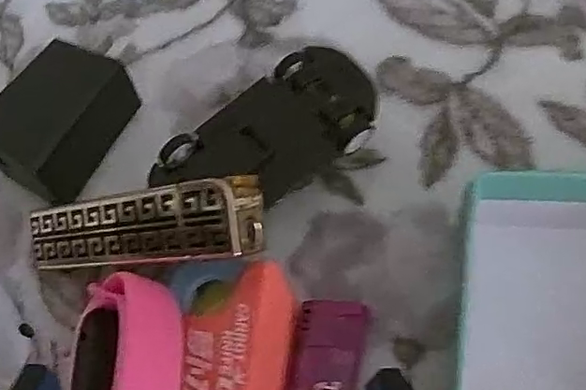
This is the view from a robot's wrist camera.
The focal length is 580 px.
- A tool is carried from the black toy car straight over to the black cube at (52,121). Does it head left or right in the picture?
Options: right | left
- left
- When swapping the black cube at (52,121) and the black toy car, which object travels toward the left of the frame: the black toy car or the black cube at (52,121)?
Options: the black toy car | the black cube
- the black toy car
